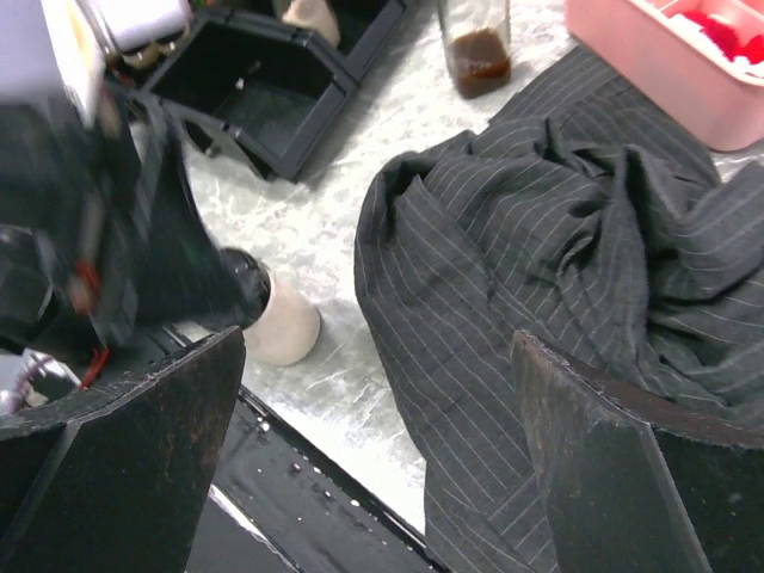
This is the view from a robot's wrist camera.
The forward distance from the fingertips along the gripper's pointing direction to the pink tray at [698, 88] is 9.9 in.
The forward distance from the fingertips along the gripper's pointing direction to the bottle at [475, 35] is 13.4 in.
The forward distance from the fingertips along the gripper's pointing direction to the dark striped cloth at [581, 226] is 5.8 in.
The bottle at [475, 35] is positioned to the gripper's right.
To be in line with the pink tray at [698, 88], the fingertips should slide 9.1 in to the right.
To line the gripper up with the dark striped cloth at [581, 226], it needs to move 5.1 in to the right.
